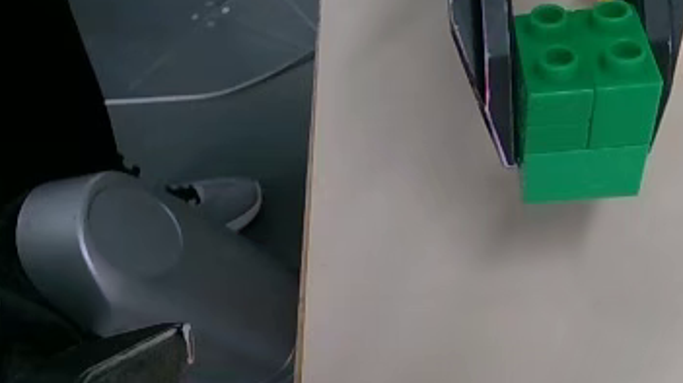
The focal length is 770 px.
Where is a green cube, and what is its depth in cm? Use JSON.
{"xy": [588, 172], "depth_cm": 19.7}
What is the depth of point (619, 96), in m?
0.176
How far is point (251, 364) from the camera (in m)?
0.462
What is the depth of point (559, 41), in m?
0.185
